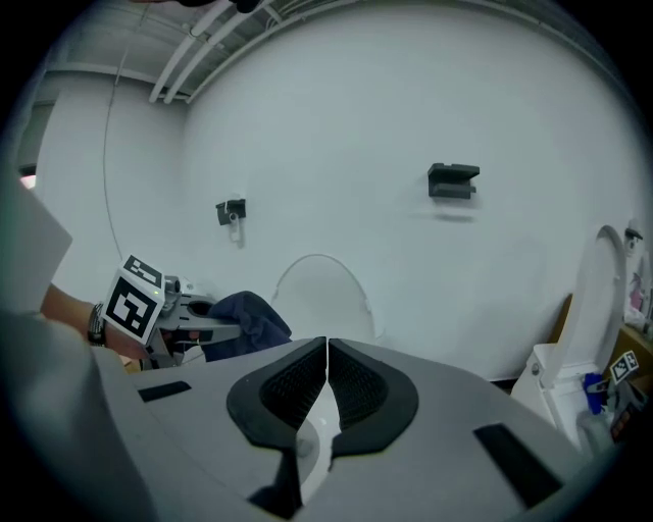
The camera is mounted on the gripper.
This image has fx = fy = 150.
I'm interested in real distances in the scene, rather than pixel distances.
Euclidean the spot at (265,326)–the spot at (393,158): 0.67 m
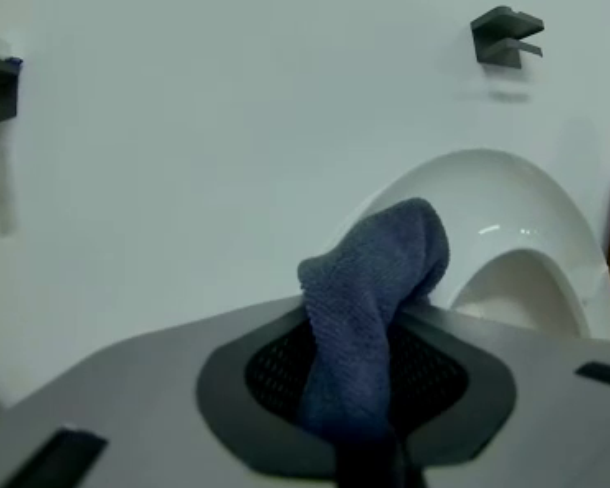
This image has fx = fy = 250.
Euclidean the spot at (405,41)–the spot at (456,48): 0.13 m
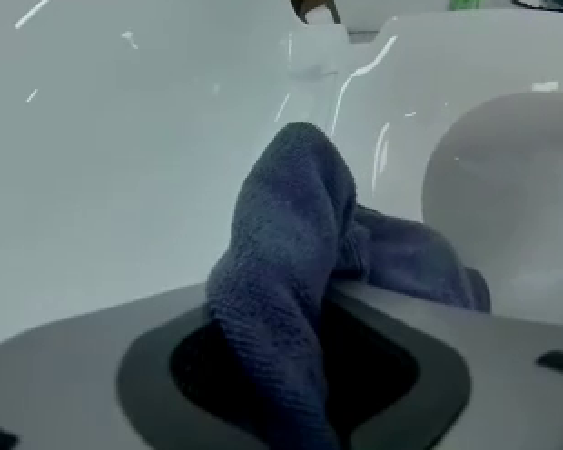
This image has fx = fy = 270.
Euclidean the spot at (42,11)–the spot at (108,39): 0.03 m
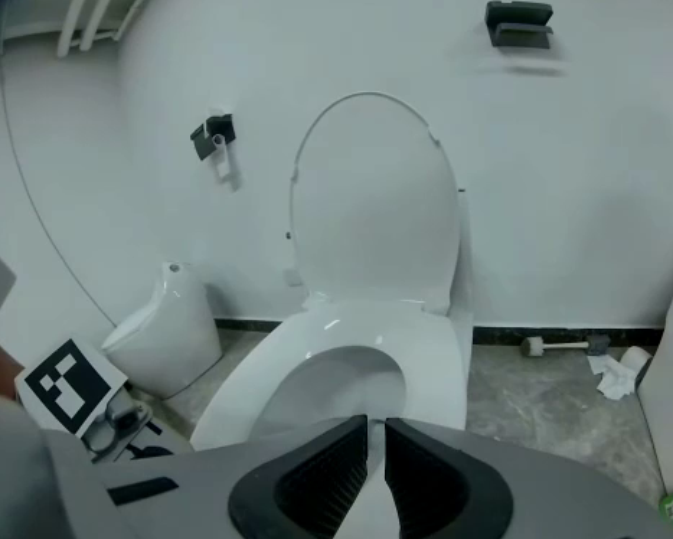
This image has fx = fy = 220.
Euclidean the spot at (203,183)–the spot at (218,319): 0.92 m
